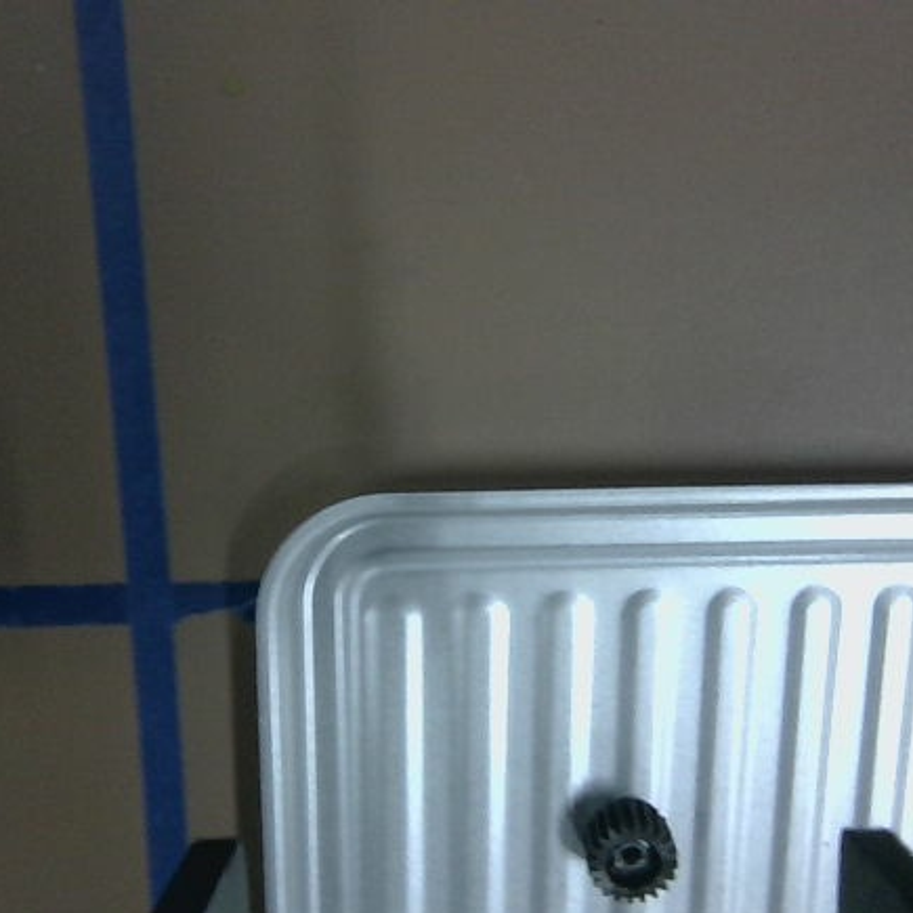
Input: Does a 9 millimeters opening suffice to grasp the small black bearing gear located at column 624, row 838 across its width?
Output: No
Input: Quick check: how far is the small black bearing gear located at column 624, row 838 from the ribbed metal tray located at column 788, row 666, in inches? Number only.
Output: 2.2
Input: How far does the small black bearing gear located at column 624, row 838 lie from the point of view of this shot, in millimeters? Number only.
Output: 228
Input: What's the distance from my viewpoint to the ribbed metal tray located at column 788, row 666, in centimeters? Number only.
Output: 23.6
